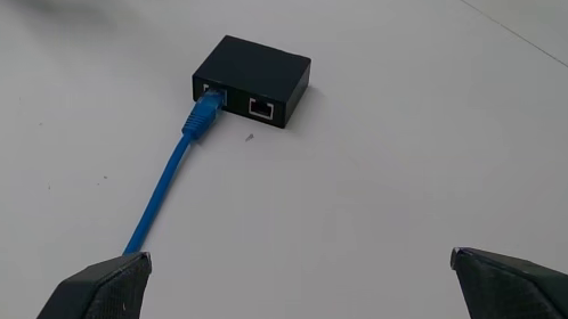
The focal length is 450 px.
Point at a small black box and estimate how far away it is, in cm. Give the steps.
Pixel: (261, 81)
Edges: (200, 66), (301, 94)
Apparent size = √((301 - 200)² + (94 - 66)²) = 105 px
Physical size ≈ 5.7 cm
Distance = focal length × physical size / apparent size = 450 × 5.7 / 105 = 24.4 cm
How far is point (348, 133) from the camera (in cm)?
24.8
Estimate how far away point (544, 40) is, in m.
0.330
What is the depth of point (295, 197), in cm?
21.8
